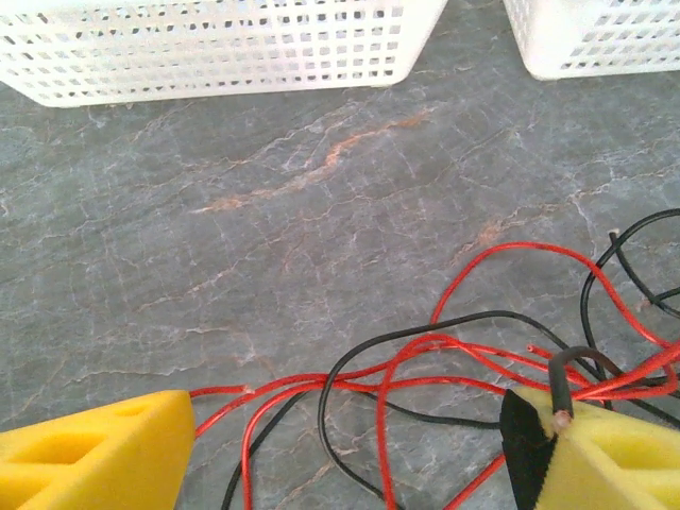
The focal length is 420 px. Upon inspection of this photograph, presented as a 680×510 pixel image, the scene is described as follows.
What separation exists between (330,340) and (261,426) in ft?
0.186

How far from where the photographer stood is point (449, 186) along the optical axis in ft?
0.882

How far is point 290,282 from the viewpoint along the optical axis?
0.808ft

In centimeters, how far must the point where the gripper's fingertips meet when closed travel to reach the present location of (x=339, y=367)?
12.5

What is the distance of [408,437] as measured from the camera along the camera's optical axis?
20.8 centimetres

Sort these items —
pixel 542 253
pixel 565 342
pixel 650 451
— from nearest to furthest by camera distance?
1. pixel 650 451
2. pixel 565 342
3. pixel 542 253

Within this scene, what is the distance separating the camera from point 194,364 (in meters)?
0.228

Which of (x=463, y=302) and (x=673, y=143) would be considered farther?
(x=673, y=143)

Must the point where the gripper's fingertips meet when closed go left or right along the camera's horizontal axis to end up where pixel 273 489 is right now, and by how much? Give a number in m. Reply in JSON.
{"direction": "left", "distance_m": 0.031}

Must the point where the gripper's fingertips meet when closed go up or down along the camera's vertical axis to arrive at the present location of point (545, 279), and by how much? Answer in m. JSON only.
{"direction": "up", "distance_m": 0.021}

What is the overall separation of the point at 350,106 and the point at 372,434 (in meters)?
0.218

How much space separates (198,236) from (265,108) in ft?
0.360

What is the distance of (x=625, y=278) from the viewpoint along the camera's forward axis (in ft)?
0.779

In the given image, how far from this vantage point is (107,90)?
28.6 centimetres

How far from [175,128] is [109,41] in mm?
73

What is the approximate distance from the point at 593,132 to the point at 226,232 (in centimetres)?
25.4

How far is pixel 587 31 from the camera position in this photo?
0.246 meters

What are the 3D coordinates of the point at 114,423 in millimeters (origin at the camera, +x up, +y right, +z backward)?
(-30, -40, -75)

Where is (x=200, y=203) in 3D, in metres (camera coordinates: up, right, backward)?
(0.034, -0.088, -0.272)

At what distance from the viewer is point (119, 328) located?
0.239 meters

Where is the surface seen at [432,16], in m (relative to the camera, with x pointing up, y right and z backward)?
(0.136, 0.056, -0.235)

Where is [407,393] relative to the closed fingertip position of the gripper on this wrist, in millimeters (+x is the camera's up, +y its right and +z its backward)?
(-37, 37, -124)

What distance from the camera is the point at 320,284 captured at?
0.803 feet

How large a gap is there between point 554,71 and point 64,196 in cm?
34.6

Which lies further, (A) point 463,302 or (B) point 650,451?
(A) point 463,302

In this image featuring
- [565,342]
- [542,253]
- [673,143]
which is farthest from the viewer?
[673,143]

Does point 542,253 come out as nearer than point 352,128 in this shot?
Yes
